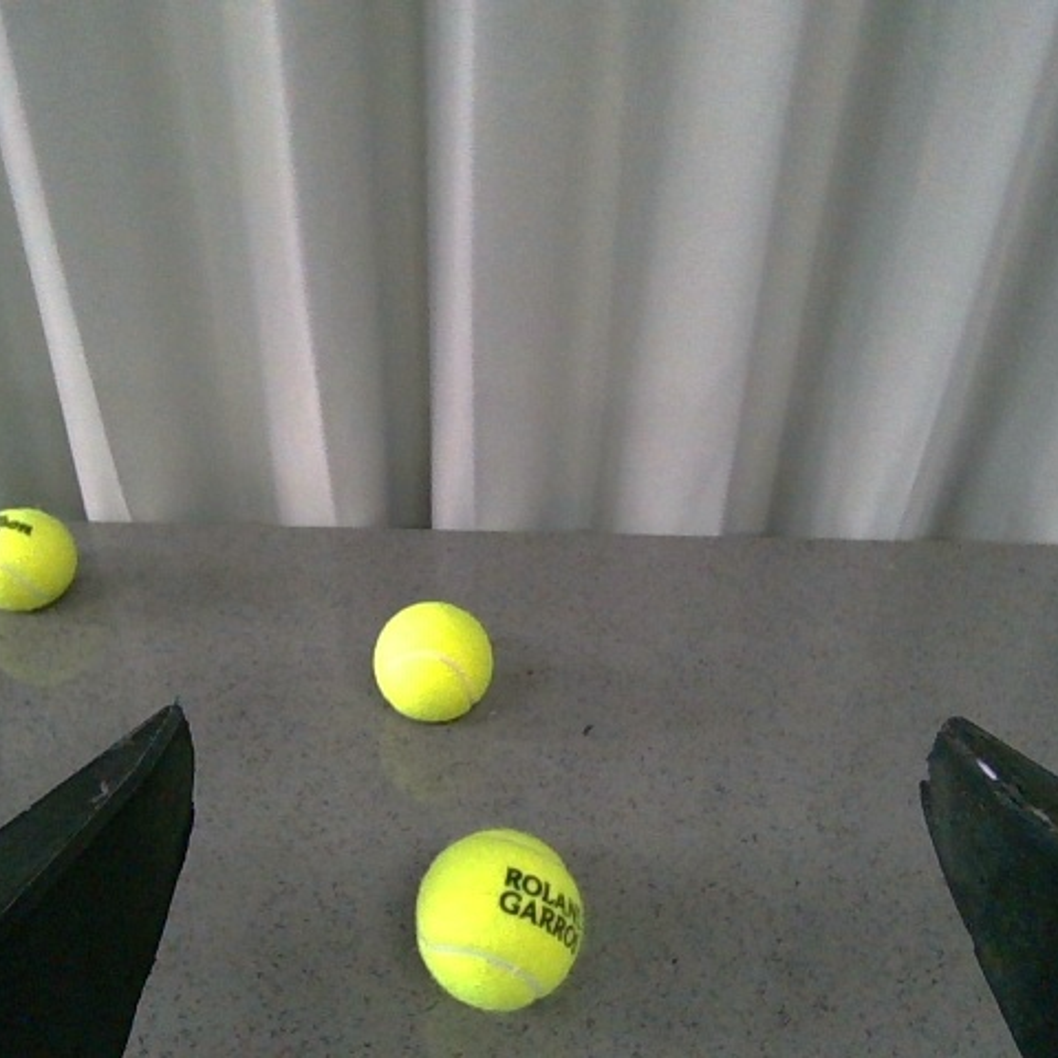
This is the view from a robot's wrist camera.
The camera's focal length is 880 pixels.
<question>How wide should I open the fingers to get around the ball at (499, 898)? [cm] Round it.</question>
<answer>7 cm</answer>
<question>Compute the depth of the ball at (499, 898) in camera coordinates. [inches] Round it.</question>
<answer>13 in</answer>
